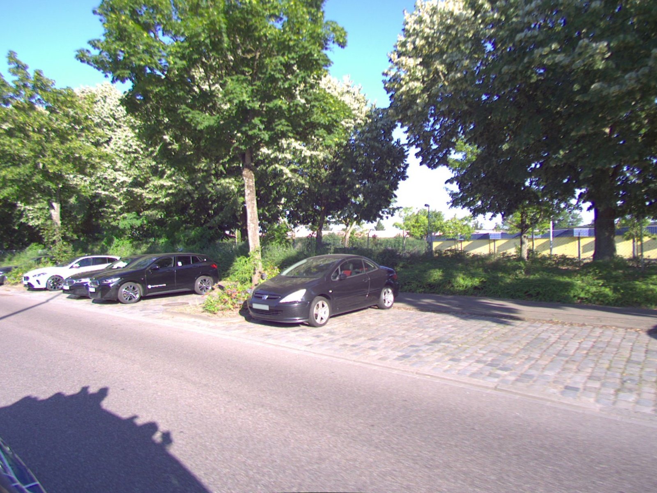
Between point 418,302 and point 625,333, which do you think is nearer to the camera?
point 625,333

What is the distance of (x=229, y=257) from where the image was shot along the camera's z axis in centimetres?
1947

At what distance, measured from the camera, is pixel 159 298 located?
46.8 feet

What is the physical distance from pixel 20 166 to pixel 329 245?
49.6 feet

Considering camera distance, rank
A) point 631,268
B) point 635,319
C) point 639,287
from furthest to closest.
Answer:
1. point 631,268
2. point 639,287
3. point 635,319

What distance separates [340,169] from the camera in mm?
21310

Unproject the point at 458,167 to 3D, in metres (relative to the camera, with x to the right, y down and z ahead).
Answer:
(8.22, -4.89, 26.05)

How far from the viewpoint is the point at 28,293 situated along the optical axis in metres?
17.5

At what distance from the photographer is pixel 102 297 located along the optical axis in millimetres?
12633

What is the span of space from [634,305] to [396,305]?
5.50m

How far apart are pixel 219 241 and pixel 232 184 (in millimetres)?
4382

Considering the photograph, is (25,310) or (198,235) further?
(198,235)

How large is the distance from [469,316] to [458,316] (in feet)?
0.76

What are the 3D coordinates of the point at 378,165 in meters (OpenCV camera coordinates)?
(2.17, -3.43, 17.86)

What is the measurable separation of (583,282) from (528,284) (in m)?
1.29

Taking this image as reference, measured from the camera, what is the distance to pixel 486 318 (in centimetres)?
883

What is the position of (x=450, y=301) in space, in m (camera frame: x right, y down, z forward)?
(3.26, 1.42, 11.00)

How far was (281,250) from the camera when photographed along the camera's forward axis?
18.1 m

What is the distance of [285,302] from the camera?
8.04 metres

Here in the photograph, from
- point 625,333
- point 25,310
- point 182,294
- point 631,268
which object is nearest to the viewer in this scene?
point 625,333

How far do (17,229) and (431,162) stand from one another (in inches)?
1724

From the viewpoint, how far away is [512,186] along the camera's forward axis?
13953 millimetres

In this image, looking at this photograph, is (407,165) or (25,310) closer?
(25,310)
